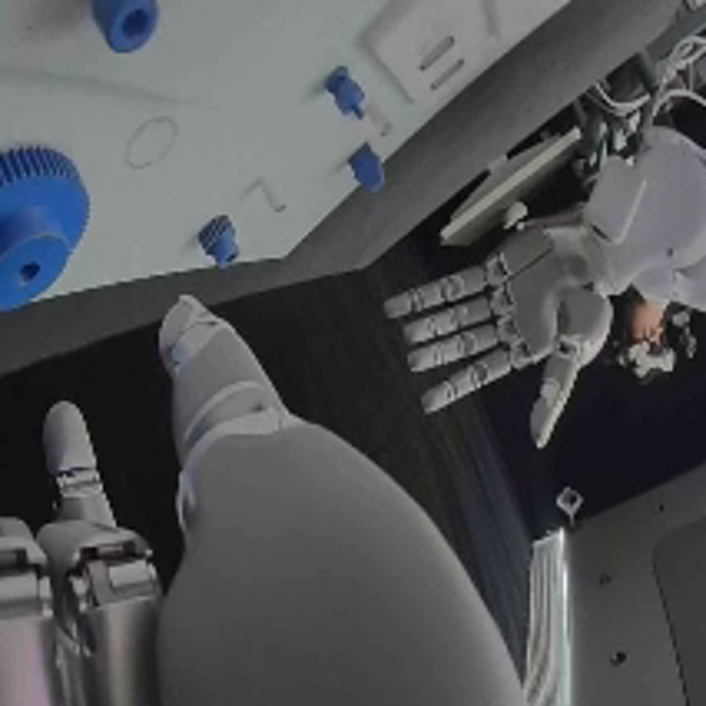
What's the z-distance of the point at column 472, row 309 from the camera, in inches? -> 15.3in.
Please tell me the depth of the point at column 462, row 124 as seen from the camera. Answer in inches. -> 17.4in.
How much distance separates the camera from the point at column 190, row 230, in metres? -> 0.250m.
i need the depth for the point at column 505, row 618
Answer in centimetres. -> 212.8cm.
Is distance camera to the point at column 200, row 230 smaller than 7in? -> No.
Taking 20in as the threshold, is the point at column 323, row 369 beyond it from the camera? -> Yes.
